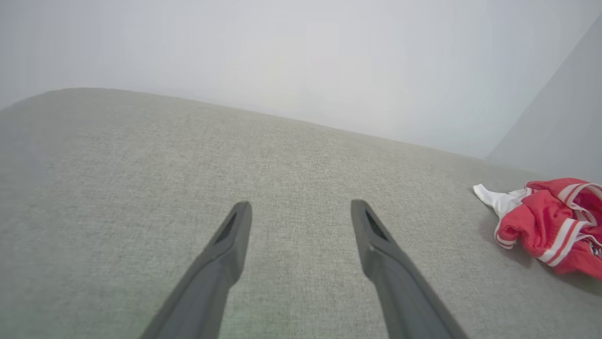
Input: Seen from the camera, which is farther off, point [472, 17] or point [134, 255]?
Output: point [472, 17]
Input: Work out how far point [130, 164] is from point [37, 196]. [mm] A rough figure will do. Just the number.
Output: 73
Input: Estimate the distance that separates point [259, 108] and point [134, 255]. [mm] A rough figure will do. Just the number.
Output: 401
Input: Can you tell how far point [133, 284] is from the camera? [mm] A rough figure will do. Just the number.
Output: 163
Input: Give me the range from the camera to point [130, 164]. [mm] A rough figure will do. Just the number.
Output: 245
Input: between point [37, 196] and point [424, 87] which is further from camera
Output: point [424, 87]
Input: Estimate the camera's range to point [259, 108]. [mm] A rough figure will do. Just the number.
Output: 528
